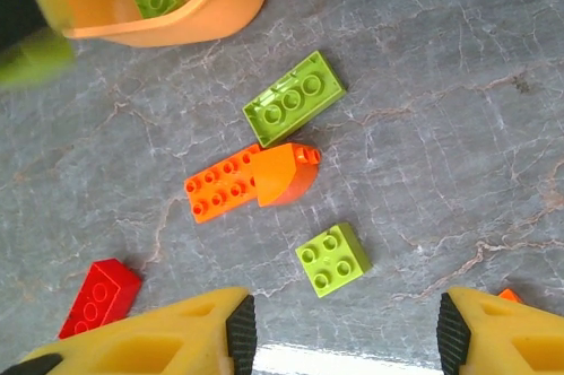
- Does moving the small green lego @ (333,260) a short way to the right in the image take it farther from the orange lego @ (223,186)?
- Yes
- If a robot that mixes up left and right were told to grab the one on the left in this view, which of the orange lego @ (223,186) or the long green lego @ (311,87) would it grab?
- The long green lego
- If a scanner moves across this frame left to right, which of the small green lego @ (333,260) or the red lego @ (110,288) gets scanned earlier?
- The red lego
- Which way should the camera pan to bring the red lego @ (110,288) to the middle of the frame: right or left?
- Left
- If the image is revealed gradually from the bottom up, which of the long green lego @ (311,87) or the small green lego @ (333,260) appears first?
- The small green lego
